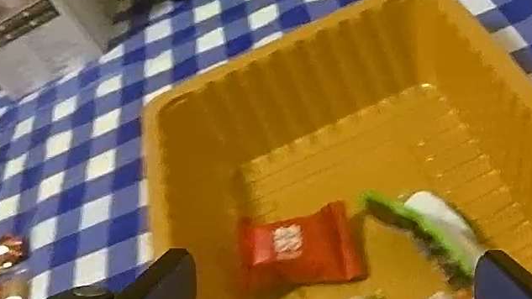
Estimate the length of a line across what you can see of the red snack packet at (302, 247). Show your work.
True size ≈ 6.1 cm
Edges: (242, 259), (351, 239)
Size in the image = √((351 − 242)² + (259 − 239)²) = 111 px
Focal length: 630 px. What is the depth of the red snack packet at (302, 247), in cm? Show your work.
Depth = focal length × true size ÷ size in the image = 630 × 6.1 ÷ 111 = 34.6 cm
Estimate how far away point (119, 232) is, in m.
0.433
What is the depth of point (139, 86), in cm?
56.6
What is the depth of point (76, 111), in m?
0.578
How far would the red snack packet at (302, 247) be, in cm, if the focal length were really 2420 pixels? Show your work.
Depth = focal length × true size ÷ size in the image = 2420 × 6.1 ÷ 111 = 133.0 cm
